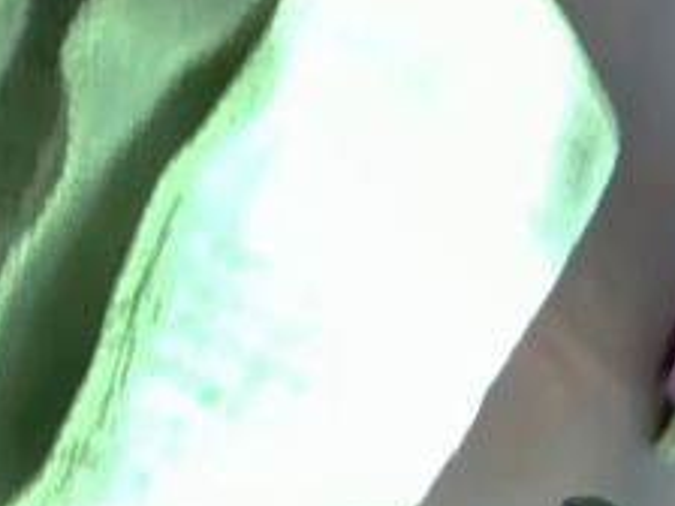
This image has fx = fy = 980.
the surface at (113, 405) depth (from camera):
13.5 cm
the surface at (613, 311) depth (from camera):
46.8 cm
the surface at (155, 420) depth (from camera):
14.4 cm
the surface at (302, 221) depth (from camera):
16.2 cm
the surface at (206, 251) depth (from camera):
14.5 cm
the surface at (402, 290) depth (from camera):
19.7 cm
